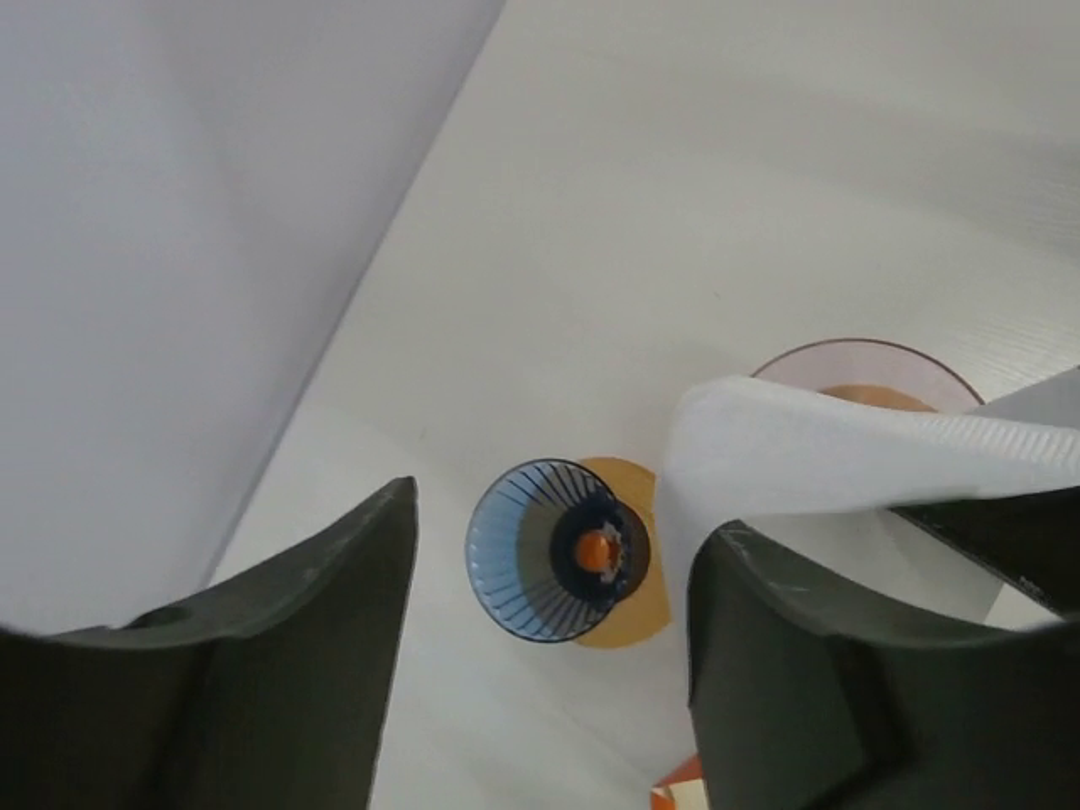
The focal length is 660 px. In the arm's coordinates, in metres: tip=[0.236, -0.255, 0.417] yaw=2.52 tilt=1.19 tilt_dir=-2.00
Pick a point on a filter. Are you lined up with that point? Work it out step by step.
Filter: pixel (549, 544)
Where the gripper would land if lowered straight down: (779, 558)
Offset right in the image: about -0.124 m
Offset up in the image: about 0.007 m
Image right, in the arm's axes = (cos(yaw), sin(yaw)) = (cos(2.52), sin(2.52)) = (-0.813, 0.582)
Image up, in the arm's axes = (-sin(yaw), cos(yaw)) = (-0.582, -0.813)
Move = offset right * image right + offset up * image up = -0.124 * (-0.813, 0.582) + 0.007 * (-0.582, -0.813) = (0.097, -0.078) m
Goal = tip + move = (0.236, -0.255) + (0.097, -0.078) = (0.333, -0.333) m
Distance to move = sqrt(0.097^2 + (-0.078)^2) = 0.124 m
Lined up (within 0.02 m)? 0.124 >= 0.02, so no
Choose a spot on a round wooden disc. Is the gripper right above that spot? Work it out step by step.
Round wooden disc: pixel (638, 616)
Where the gripper would land if lowered straight down: (779, 558)
Offset right in the image: about -0.067 m
Offset up in the image: about -0.038 m
Image right, in the arm's axes = (cos(yaw), sin(yaw)) = (cos(2.52), sin(2.52)) = (-0.813, 0.582)
Image up, in the arm's axes = (-sin(yaw), cos(yaw)) = (-0.582, -0.813)
Move = offset right * image right + offset up * image up = -0.067 * (-0.813, 0.582) + (-0.038) * (-0.582, -0.813) = (0.077, -0.008) m
Goal = tip + move = (0.236, -0.255) + (0.077, -0.008) = (0.313, -0.263) m
Distance to move = sqrt(0.077^2 + (-0.008)^2) = 0.077 m
Lined up (within 0.02 m)? 0.077 >= 0.02, so no
